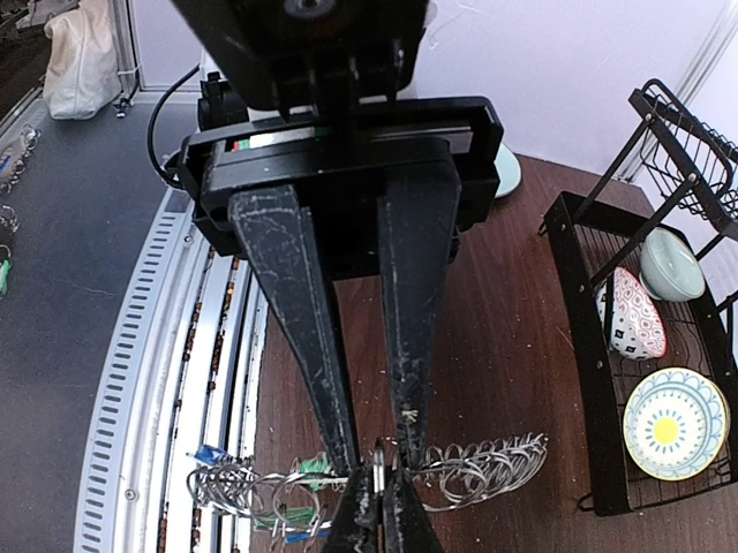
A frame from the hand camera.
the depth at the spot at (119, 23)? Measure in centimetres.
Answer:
44.2 cm
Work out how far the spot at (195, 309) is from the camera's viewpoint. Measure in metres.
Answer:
0.367 m
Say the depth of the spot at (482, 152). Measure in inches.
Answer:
4.8 in
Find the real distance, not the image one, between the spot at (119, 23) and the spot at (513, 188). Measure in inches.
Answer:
26.6 in
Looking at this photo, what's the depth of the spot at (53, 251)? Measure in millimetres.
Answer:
357 mm
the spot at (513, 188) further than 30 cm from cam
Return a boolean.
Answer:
true
